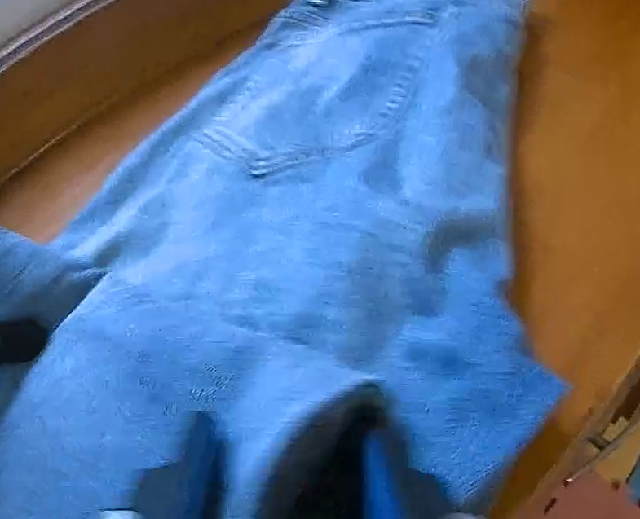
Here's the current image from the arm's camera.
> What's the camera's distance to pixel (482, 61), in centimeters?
Close to 22 cm.
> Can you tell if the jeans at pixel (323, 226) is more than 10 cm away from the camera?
Yes
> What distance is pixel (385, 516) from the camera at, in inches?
Its depth is about 3 in.
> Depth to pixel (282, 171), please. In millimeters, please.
Depth: 214 mm.
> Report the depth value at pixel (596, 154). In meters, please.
About 0.20 m.
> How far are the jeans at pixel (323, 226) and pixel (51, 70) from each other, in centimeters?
It's about 28 cm.
